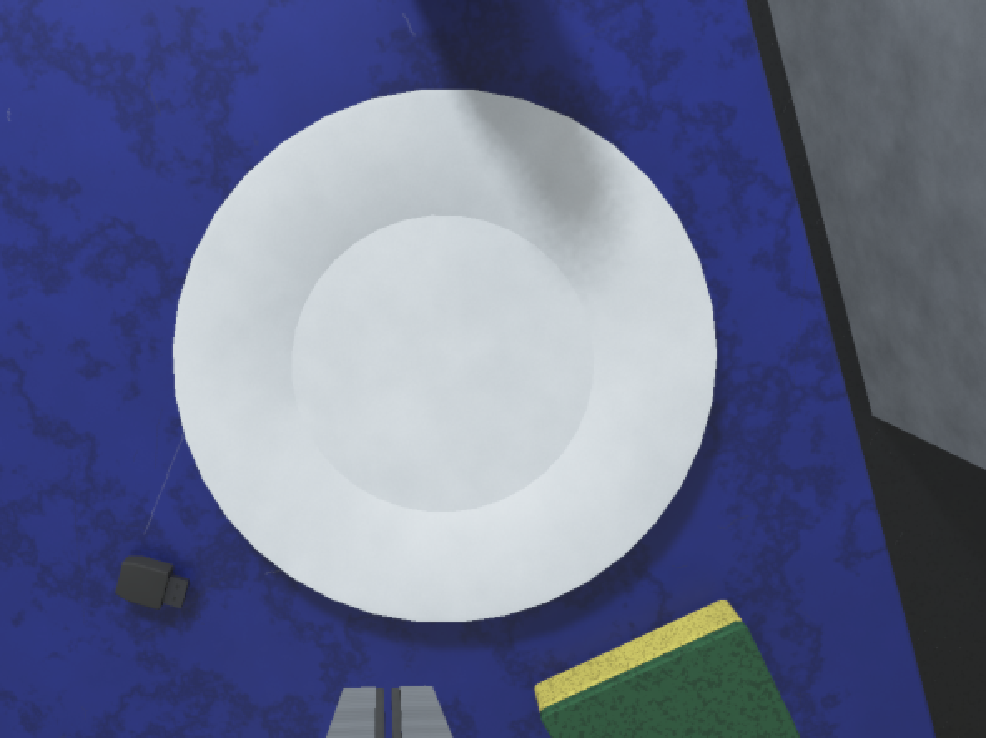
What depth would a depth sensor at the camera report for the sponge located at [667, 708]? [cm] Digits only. 38.1
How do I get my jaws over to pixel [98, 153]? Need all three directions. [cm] left: 11.6, up: 5.9 and forward: 27.4
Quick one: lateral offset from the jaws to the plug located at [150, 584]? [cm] left: 10.5
